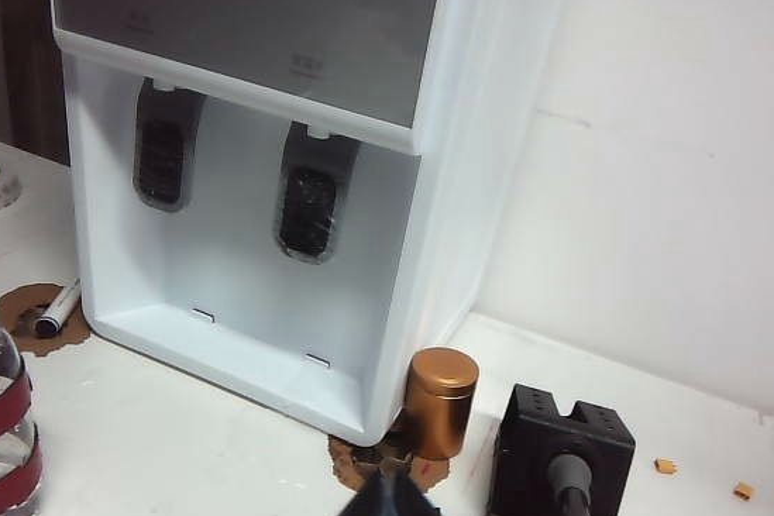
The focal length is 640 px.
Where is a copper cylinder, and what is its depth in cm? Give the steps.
Location: (439, 402)
Edges: (424, 459), (448, 349)
Apparent size = √((448 - 424)² + (459 - 349)²) = 113 px
True size ≈ 7.7 cm
Distance from the camera = focal length · true size / apparent size = 640 · 7.7 / 113 = 43.6 cm
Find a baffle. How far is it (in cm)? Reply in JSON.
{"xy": [310, 209], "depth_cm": 37.0}
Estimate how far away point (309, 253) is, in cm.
37.9
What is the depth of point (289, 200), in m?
0.373
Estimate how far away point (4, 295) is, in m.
0.526
